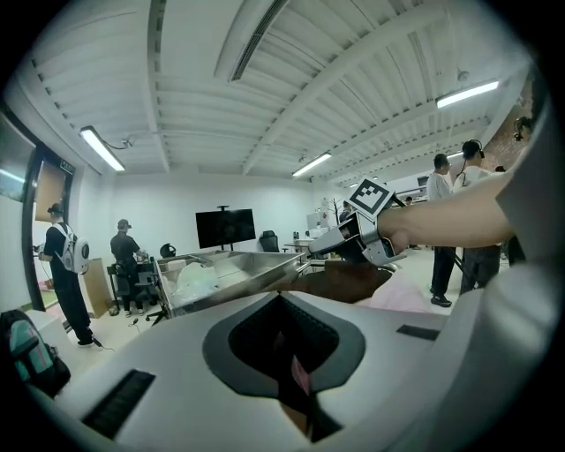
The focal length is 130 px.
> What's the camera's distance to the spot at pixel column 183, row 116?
137.9cm.
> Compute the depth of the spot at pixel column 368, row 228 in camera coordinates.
19.5cm.
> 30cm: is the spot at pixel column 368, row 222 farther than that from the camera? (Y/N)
N.
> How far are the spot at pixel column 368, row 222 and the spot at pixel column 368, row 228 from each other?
1.0cm.
